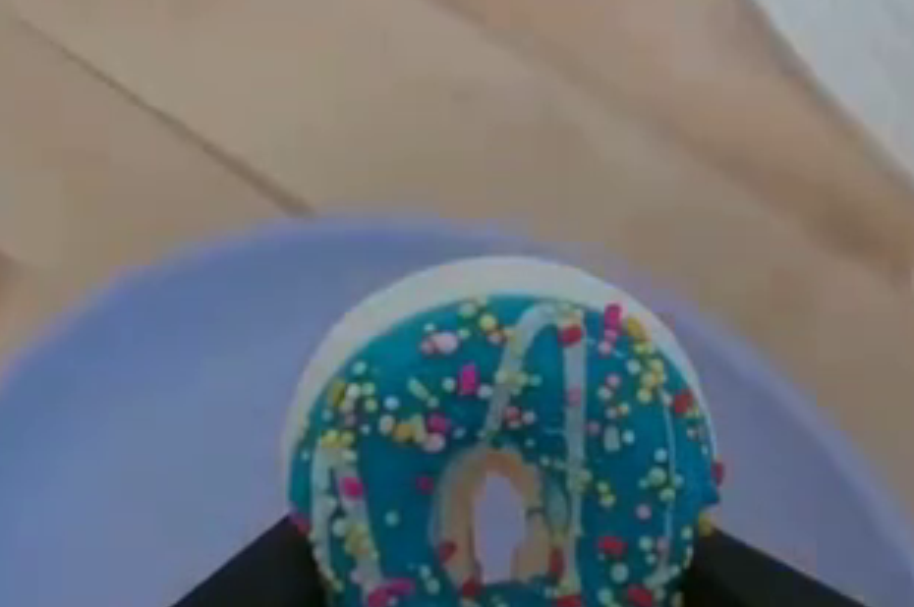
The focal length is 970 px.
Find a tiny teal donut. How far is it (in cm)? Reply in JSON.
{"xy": [499, 372], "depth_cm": 9.1}
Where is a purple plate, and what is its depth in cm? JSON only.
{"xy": [107, 484], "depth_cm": 19.1}
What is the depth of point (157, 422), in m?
0.19
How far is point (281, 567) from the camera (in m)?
0.09
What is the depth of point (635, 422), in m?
0.09
